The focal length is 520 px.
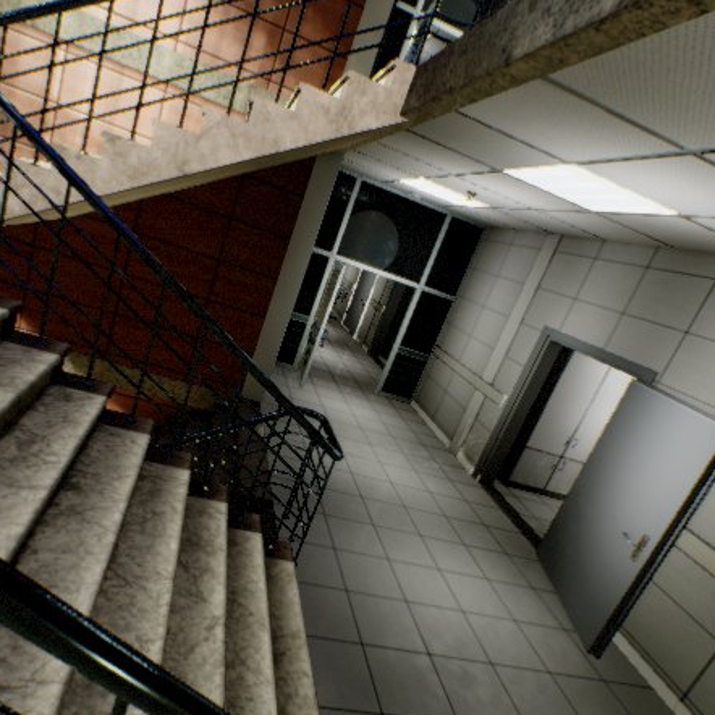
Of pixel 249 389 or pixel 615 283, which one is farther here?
pixel 249 389

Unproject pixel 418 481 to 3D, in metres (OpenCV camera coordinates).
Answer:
(0.71, 1.52, 6.24)

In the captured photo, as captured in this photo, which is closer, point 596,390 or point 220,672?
point 220,672

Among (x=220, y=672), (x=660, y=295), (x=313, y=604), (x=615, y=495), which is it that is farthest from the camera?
(x=660, y=295)

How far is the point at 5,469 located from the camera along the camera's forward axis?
1959mm

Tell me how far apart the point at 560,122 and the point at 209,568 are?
9.99 ft

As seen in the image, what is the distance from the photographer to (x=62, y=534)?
1.98 m

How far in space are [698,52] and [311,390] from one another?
6.71 meters

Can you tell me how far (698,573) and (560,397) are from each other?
3.11 meters

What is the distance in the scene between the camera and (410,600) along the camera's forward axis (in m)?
3.90

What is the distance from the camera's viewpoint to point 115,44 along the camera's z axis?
5.39 meters

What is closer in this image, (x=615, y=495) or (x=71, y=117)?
(x=615, y=495)

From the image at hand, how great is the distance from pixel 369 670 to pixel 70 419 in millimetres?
2301

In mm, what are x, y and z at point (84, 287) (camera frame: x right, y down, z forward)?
(-3229, -811, 5954)

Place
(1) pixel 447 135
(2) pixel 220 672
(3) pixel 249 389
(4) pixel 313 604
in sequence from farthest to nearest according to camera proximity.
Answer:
1. (3) pixel 249 389
2. (1) pixel 447 135
3. (4) pixel 313 604
4. (2) pixel 220 672

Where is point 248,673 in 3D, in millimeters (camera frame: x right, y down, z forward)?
(-519, 1498, 2297)

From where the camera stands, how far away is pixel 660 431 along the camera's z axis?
4.38 metres

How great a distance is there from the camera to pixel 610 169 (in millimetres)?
3501

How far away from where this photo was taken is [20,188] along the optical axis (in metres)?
3.24

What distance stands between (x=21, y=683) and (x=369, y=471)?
476 centimetres

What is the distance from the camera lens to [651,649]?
4157 millimetres

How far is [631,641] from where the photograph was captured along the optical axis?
4.32 meters

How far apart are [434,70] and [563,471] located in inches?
228
